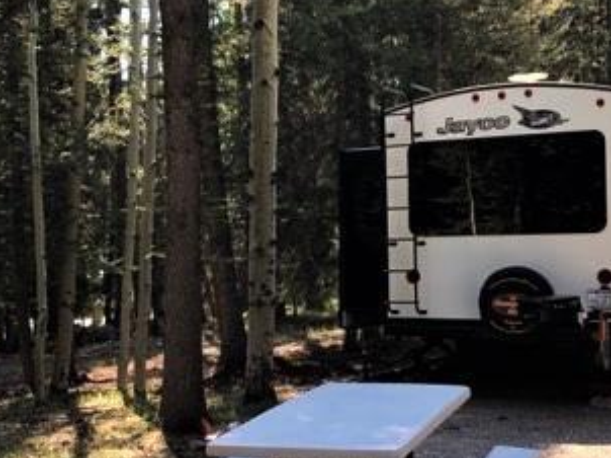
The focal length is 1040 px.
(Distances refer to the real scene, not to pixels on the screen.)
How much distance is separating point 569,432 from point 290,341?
9.89 m

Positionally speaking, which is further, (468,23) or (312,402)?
(468,23)

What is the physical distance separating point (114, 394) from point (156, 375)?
2916 mm

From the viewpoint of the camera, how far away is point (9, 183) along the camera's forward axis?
1493 cm

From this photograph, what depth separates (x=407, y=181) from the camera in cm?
994

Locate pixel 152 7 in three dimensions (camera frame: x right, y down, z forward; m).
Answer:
(-2.04, -2.96, 13.82)

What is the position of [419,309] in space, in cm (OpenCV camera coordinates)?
(108, 76, 985)

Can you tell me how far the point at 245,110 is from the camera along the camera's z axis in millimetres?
18261

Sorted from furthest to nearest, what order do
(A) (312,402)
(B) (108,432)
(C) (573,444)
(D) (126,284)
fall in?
(D) (126,284)
(B) (108,432)
(C) (573,444)
(A) (312,402)

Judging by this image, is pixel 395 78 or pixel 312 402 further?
pixel 395 78

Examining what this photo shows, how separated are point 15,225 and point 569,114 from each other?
836 centimetres

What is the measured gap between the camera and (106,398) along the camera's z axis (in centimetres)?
1288

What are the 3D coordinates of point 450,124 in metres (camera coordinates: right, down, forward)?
(1.35, -0.97, 9.73)

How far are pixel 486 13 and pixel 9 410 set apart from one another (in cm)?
1076

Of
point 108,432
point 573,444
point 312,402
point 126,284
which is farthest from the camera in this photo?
point 126,284

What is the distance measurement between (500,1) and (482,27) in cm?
65

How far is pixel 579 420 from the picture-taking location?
9029 mm

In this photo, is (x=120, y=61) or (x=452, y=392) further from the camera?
(x=120, y=61)

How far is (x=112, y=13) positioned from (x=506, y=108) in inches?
543

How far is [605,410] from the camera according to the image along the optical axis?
31.1 ft

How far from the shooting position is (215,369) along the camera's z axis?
1397 cm

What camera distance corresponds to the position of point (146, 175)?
13123 mm

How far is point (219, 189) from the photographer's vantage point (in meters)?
15.0
